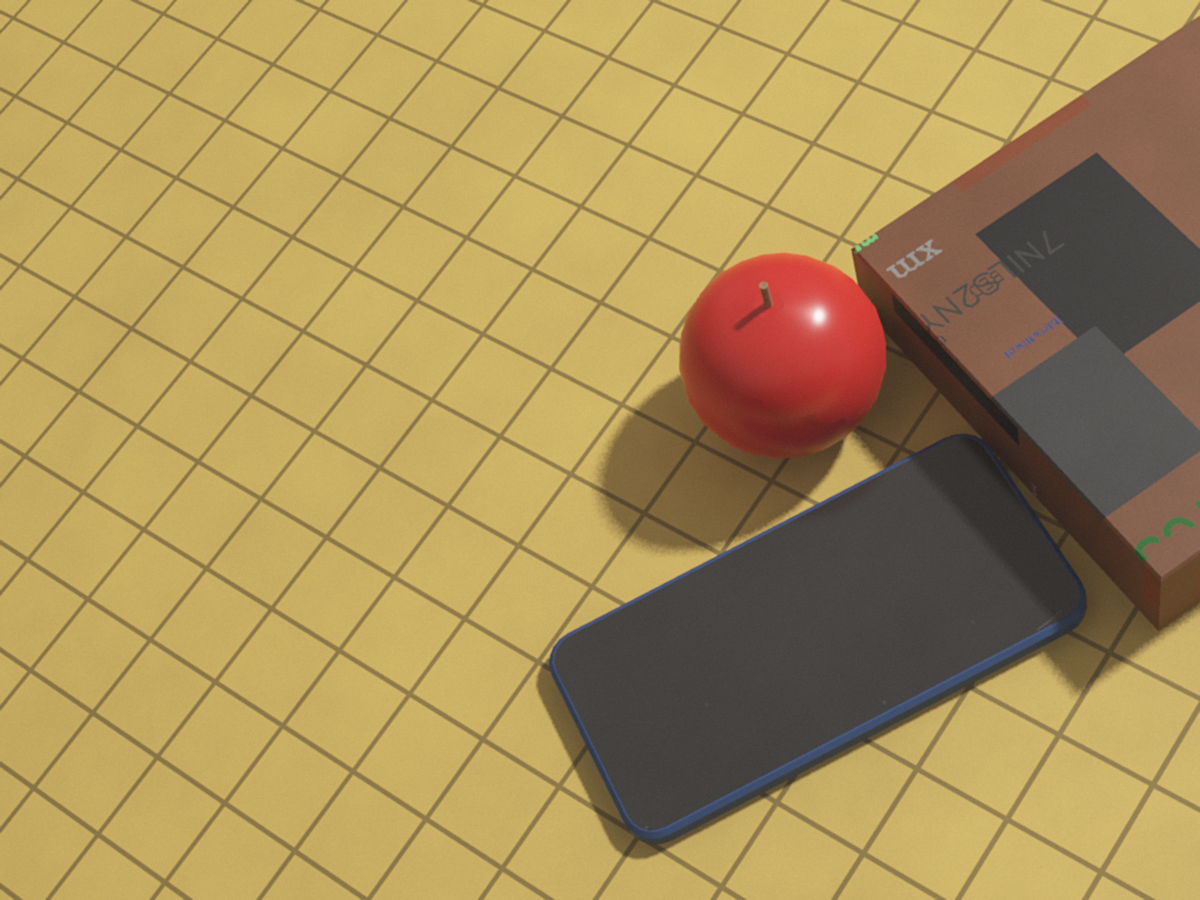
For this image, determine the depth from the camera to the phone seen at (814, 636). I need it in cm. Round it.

Measured from the camera, the phone seen at (814, 636) is 60 centimeters away.

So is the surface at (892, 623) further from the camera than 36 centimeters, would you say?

Yep

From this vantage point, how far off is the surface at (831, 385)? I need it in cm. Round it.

The surface at (831, 385) has a depth from the camera of 59 centimeters.

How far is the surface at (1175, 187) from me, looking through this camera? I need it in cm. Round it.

Relative to the camera, the surface at (1175, 187) sits at a depth of 61 centimeters.

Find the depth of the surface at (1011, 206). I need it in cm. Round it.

In this image, the depth of the surface at (1011, 206) is roughly 62 centimeters.

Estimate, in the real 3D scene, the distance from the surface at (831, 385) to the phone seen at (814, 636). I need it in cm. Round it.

The Euclidean distance from the surface at (831, 385) to the phone seen at (814, 636) measures 7 centimeters.

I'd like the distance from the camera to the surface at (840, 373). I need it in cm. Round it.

The surface at (840, 373) sits 59 centimeters from the camera.

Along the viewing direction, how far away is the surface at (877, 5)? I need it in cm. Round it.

The depth of the surface at (877, 5) is 71 centimeters.

